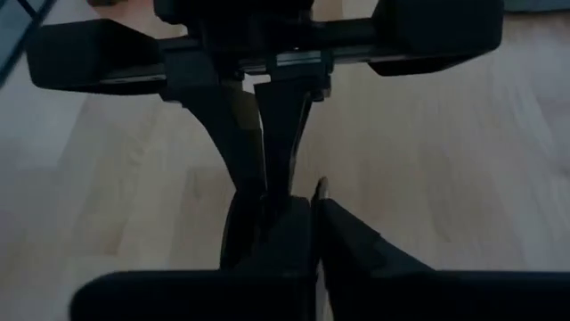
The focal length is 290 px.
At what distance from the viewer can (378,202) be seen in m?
0.186

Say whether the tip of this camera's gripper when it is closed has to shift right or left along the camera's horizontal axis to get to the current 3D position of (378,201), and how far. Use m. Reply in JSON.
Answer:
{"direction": "right", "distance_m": 0.048}

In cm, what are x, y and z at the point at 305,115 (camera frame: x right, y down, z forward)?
(0.8, -2.0, 12.4)

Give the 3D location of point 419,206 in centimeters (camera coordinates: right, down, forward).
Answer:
(8.2, 2.8, 18.1)

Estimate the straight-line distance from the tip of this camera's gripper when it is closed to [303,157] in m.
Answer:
0.103

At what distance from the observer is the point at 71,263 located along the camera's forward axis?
0.203m

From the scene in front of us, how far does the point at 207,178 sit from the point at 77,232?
0.344 feet

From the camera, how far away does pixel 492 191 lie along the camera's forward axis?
0.177 meters

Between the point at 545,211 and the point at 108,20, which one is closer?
the point at 108,20

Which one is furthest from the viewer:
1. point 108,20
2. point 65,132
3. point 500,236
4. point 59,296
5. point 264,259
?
point 65,132

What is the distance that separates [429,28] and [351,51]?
0.030m

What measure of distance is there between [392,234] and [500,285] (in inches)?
5.87

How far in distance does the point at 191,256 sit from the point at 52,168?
0.513 ft

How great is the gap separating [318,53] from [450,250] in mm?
135

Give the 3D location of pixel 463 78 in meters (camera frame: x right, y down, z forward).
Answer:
(0.132, -0.062, 0.216)

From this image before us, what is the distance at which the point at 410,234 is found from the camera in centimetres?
17.5

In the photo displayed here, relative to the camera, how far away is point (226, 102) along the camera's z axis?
0.395 ft

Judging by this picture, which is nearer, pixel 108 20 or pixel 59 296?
pixel 108 20

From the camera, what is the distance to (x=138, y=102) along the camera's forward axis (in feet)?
0.858

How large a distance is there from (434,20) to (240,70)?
0.077 meters

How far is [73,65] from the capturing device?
0.382ft

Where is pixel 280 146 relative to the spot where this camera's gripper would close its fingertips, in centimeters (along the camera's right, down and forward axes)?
(-1.3, -2.5, 1.6)

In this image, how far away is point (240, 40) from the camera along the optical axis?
11.6 centimetres

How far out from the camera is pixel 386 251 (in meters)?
0.067

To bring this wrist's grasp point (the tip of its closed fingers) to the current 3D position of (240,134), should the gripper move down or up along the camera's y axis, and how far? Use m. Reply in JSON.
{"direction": "up", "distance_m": 0.030}

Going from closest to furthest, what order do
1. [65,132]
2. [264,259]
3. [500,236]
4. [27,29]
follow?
[264,259] < [500,236] < [65,132] < [27,29]

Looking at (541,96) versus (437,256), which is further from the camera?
(541,96)
